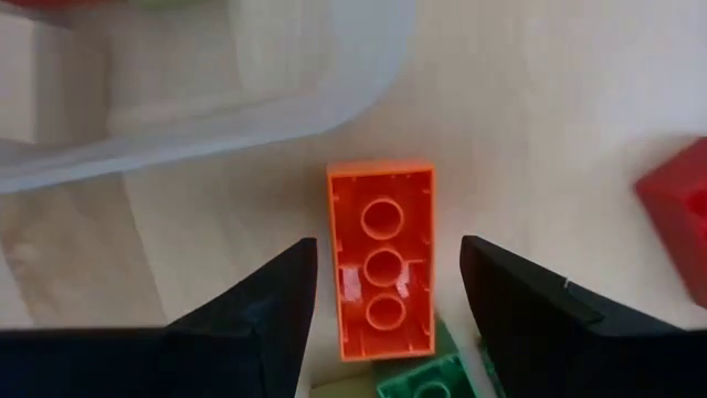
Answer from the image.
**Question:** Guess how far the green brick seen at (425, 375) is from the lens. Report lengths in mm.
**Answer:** approximately 128 millimetres

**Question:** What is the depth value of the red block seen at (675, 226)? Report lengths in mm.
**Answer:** approximately 129 millimetres

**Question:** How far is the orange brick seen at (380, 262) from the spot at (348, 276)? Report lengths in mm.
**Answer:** approximately 11 millimetres

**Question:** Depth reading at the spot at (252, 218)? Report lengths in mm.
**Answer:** approximately 130 millimetres

